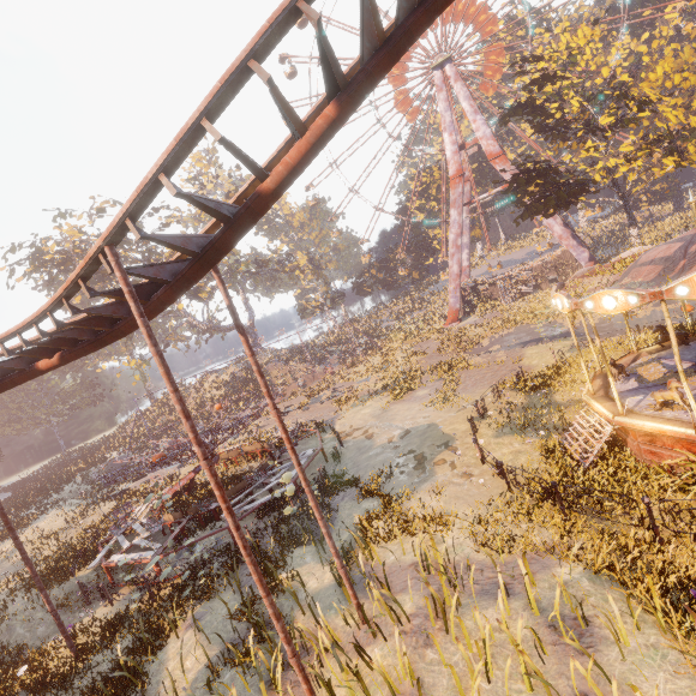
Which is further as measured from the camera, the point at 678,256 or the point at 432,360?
the point at 432,360

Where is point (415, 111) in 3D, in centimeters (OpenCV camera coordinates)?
(813, -2849, 4608)

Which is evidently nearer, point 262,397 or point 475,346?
point 475,346

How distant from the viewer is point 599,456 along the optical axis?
1204 cm

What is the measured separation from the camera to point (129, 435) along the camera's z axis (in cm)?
4967

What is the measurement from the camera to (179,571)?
50.8ft

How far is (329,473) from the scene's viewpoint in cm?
1859

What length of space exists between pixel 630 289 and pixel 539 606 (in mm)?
7367

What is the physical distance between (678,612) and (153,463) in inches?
675

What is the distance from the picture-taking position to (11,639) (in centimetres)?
1445

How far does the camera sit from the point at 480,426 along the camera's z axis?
673 inches

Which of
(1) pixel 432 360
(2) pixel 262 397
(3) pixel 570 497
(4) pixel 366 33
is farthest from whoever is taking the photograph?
(2) pixel 262 397

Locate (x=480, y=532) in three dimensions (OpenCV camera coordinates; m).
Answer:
(3.75, 5.22, 11.02)

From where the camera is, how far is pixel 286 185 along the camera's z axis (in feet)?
19.9

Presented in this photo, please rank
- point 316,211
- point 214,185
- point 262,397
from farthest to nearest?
point 316,211
point 214,185
point 262,397

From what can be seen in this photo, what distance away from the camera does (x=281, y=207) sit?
7888 centimetres

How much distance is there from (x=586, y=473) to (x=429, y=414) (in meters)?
9.34

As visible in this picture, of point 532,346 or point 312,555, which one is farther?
point 532,346

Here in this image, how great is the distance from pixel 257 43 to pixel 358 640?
442 inches

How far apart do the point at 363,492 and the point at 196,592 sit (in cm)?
690

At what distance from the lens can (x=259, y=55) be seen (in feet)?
16.4

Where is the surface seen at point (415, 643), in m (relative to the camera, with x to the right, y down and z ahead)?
(1.36, 5.94, 7.80)

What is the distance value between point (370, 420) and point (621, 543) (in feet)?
50.1
